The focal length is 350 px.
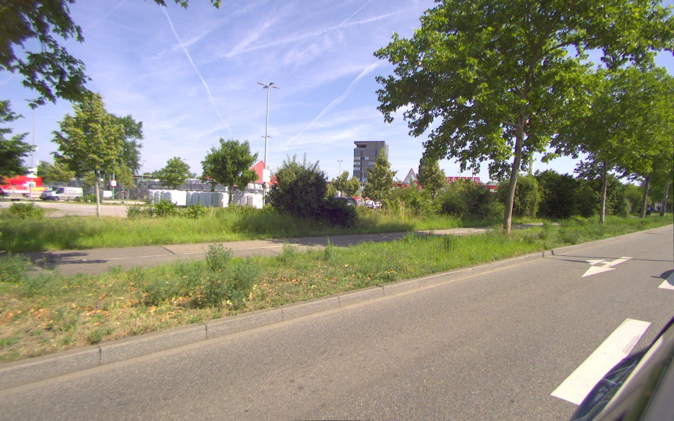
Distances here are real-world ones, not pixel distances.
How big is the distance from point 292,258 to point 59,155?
51.6 ft

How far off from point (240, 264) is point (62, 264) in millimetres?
3765

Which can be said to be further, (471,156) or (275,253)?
(471,156)

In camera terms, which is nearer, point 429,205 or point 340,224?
point 340,224

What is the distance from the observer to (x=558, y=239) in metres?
13.1

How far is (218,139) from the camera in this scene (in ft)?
118

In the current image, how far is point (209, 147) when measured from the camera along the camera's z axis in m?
35.6

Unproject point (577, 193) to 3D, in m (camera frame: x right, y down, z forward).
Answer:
(24.89, -1.25, 35.37)

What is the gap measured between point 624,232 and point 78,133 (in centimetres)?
2751

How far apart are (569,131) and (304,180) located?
17483 millimetres

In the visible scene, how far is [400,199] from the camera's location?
23.8 metres

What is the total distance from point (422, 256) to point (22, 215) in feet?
51.6

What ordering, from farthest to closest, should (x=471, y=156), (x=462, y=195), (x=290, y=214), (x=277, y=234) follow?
(x=462, y=195) → (x=471, y=156) → (x=290, y=214) → (x=277, y=234)

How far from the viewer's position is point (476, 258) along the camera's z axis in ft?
27.6

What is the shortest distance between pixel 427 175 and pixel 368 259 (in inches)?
1222

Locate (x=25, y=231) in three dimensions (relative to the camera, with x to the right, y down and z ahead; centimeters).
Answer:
(-936, 72, 1061)

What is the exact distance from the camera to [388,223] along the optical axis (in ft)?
60.8

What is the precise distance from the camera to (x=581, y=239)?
1347cm

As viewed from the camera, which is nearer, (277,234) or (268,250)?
(268,250)

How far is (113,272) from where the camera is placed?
6.56 metres

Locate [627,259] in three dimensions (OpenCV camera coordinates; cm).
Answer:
(855, 147, 1011)

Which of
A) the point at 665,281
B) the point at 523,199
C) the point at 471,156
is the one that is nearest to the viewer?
the point at 665,281

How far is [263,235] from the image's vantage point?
1368cm
